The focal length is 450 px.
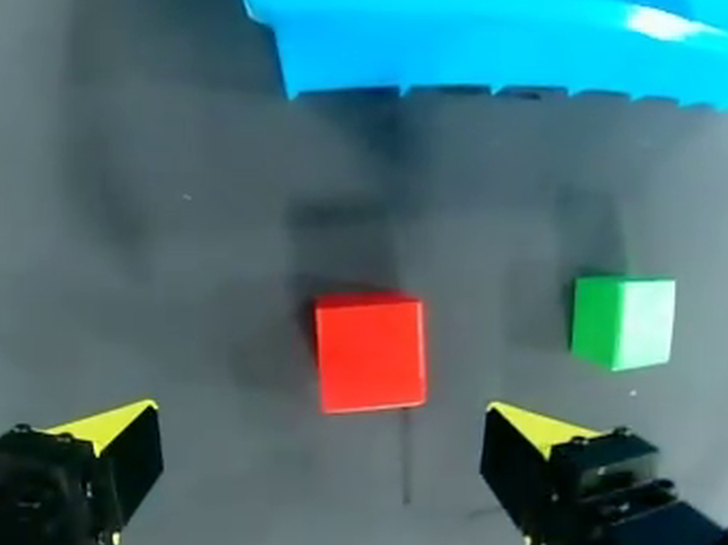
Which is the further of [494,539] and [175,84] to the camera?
[494,539]

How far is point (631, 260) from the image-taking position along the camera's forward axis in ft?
0.519

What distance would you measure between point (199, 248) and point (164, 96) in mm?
55

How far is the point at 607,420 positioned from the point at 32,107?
26.2 cm

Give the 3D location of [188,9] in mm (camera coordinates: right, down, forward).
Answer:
(-62, -96, 134)

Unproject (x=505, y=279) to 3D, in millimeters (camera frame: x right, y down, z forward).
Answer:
(50, 3, 152)

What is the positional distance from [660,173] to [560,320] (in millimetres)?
81

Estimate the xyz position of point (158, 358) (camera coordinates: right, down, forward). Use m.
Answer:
(-0.069, 0.030, 0.139)

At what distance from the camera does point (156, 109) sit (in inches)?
5.30

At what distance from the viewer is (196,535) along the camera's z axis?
14.1 centimetres

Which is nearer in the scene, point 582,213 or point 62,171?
point 62,171

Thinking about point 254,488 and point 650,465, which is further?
point 254,488

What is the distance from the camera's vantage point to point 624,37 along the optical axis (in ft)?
0.291

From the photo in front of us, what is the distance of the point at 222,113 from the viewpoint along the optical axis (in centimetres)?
13.8

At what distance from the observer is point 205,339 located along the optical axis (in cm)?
14.0

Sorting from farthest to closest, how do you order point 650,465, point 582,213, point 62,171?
point 582,213, point 62,171, point 650,465

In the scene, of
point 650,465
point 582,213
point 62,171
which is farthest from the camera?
point 582,213

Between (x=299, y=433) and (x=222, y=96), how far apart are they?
117mm

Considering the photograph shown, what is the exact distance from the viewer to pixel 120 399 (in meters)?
0.137

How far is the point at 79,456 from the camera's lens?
2.54 inches

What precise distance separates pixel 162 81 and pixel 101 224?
5.5 cm

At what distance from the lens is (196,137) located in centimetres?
13.7

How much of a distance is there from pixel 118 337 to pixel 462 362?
0.119 metres
